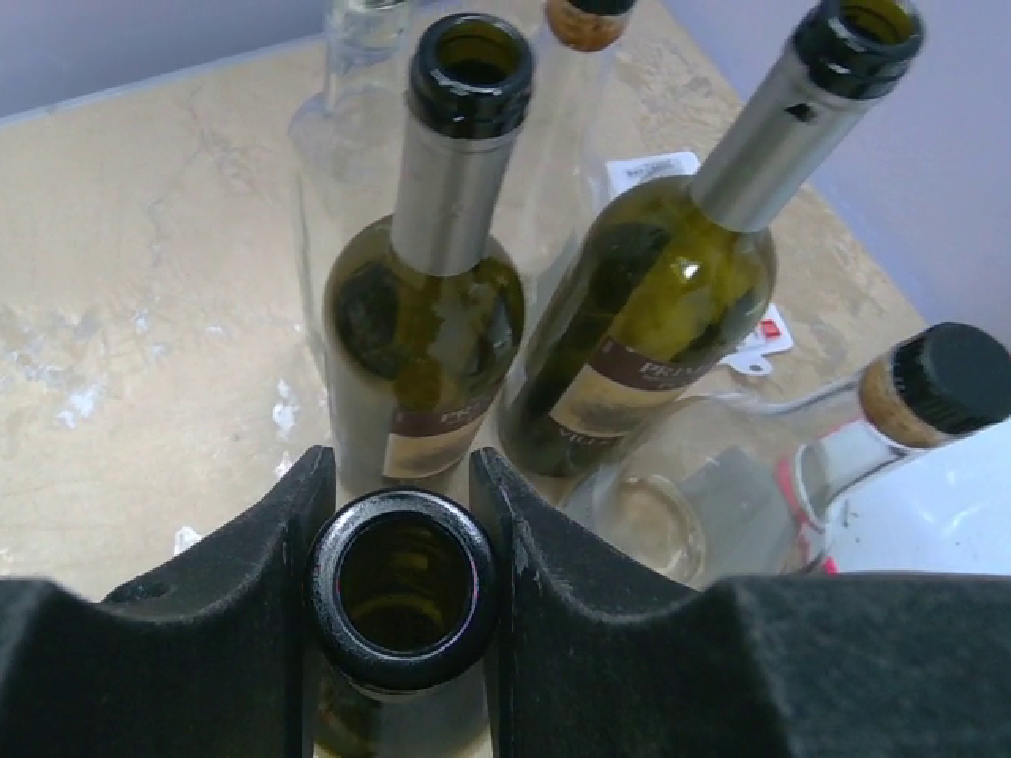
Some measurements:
- width (the black cap near <953, 370>): 28 millimetres
